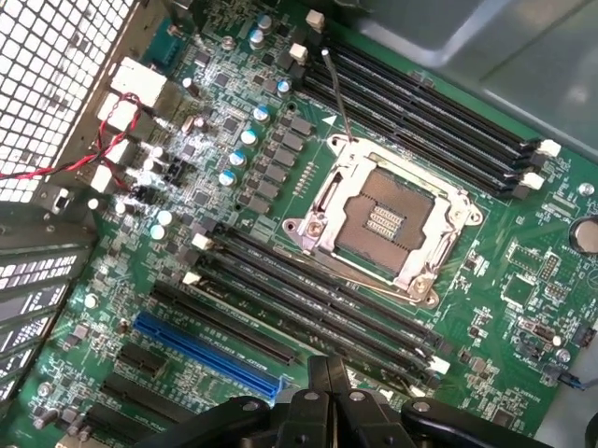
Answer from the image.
Which object lies further away from the lens, the spot at pixel <569, 112> or the spot at pixel <358, 409>?
=> spot at pixel <569, 112>
What is the distance between the camera and the empty socket at pixel <388, 224> in inches? Digits only.
=> 8.6
Where along the depth axis is the spot at pixel <518, 223>, counting from the camera in inches? Digits only.
=> 8.7
what depth is the spot at pixel <381, 261> at
[inches] Digits only.
=> 8.5
Depth of the spot at pixel <581, 337> from the viewer in inches? Digits only.
=> 8.6
What is the distance between the camera and the spot at pixel <505, 382> in inches? Digits only.
=> 8.7
is the camera less than 4 inches away from the spot at pixel <236, 189>
Answer yes or no.
=> no
